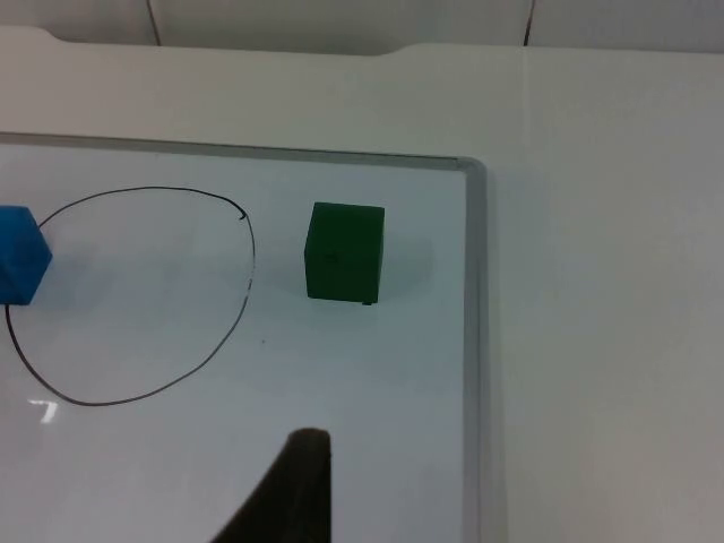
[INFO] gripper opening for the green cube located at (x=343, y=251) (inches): 2.0
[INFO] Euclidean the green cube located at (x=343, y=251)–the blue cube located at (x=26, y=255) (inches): 8.7
